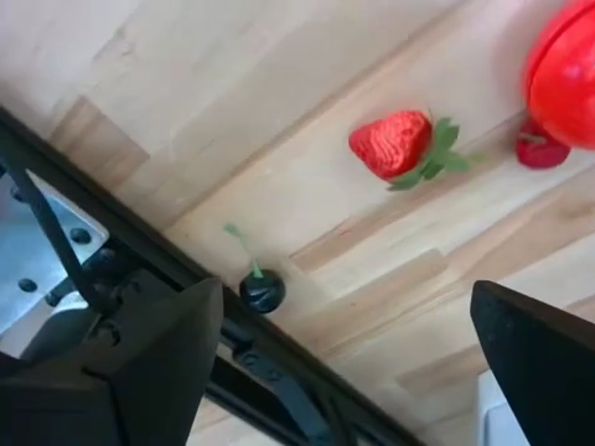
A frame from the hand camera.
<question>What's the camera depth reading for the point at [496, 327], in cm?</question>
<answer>9.2</answer>
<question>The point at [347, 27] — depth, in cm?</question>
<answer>15.6</answer>
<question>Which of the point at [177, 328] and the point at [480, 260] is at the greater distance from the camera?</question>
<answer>point at [480, 260]</answer>
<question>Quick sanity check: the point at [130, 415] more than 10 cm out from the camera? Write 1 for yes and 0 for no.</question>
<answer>0</answer>
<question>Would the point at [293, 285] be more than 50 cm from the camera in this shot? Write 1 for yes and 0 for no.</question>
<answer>0</answer>
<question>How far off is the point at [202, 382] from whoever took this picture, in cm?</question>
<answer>9.3</answer>
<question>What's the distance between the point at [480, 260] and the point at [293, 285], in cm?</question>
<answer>10.7</answer>
